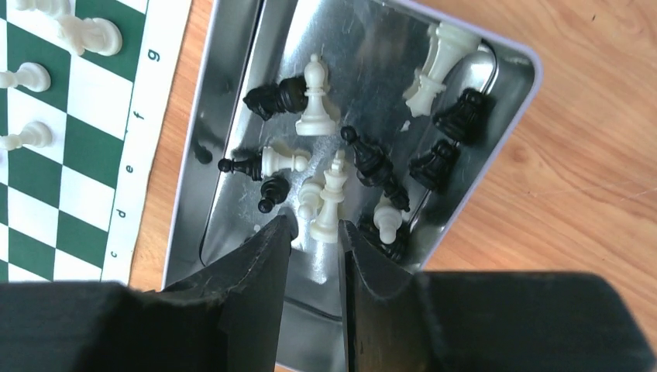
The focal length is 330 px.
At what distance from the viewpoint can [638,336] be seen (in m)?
0.031

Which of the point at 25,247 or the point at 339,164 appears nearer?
the point at 339,164

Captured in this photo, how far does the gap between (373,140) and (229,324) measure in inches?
5.20

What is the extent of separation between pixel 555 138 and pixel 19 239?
359 millimetres

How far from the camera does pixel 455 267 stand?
0.202 meters

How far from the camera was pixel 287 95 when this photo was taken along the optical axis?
15.7 cm

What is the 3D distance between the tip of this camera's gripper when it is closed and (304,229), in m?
0.057

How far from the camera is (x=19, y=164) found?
0.217 metres

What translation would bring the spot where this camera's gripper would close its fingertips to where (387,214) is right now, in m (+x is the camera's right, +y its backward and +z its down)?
(0.041, -0.036, -0.001)

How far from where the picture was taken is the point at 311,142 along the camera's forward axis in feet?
0.598

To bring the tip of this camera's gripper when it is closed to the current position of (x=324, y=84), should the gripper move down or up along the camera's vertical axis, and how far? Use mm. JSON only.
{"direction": "up", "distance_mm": 67}

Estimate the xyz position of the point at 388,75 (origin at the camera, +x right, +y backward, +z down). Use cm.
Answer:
(3.1, -16.2, -5.3)

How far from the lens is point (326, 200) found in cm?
18.1

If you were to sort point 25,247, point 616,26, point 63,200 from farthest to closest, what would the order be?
point 25,247, point 63,200, point 616,26

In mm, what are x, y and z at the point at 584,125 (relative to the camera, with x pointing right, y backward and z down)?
(126, -159, -29)

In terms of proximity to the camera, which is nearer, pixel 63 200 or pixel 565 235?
pixel 565 235

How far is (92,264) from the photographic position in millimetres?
246

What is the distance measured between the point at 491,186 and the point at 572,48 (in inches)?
2.85

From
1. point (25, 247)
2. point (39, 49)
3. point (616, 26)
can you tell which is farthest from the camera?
point (25, 247)

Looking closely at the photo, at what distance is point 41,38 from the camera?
0.590 ft

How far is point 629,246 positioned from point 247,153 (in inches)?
8.58

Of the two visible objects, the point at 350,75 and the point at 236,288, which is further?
the point at 350,75

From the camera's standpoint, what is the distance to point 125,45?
175mm

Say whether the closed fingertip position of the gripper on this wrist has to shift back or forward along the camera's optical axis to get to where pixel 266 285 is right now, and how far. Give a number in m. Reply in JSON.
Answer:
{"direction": "back", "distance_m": 0.051}

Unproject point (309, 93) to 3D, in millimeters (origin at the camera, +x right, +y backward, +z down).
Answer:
(-8, -160, -44)

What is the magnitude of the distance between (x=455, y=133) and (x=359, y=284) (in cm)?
10.8

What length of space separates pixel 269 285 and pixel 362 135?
10.0 cm
